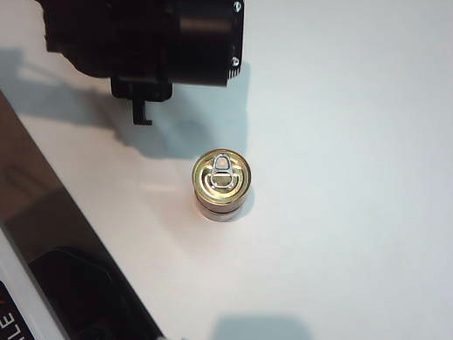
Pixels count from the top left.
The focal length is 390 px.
narrower than 10cm, the can? True or false?
=> True.
